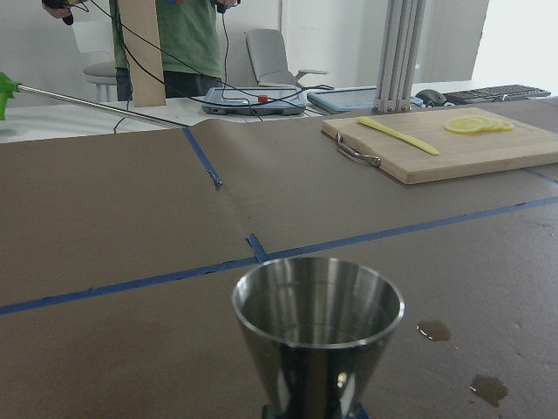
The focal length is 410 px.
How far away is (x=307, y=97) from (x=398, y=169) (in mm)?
848

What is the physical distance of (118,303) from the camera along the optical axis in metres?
0.29

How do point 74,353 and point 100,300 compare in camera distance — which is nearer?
point 74,353

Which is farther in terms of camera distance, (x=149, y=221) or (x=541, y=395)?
(x=149, y=221)

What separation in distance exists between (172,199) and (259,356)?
30.7 cm

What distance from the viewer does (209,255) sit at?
1.148 feet

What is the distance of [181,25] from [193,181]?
1125mm

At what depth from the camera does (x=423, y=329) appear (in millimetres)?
277

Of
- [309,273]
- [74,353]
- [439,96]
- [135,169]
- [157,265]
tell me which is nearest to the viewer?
[309,273]

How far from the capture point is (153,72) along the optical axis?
1170mm

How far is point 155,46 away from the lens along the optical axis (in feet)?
3.76

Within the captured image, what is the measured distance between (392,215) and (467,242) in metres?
0.08

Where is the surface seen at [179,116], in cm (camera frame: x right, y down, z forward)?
(-27.8, -26.4, 112.3)

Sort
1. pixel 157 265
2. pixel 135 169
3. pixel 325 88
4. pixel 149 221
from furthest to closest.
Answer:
1. pixel 325 88
2. pixel 135 169
3. pixel 149 221
4. pixel 157 265

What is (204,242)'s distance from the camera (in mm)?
368

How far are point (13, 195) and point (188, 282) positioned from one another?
0.863ft

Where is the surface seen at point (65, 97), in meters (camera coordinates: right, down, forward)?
(-0.522, -0.279, 0.988)

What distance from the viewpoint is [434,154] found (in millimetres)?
532

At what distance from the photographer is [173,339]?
0.26 m

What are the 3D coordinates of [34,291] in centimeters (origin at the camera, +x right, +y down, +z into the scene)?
(-18.3, 6.0, 30.3)

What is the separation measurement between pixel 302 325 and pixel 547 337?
18.3 cm

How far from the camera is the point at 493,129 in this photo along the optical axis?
63.2 centimetres

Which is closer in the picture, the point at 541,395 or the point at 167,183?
the point at 541,395
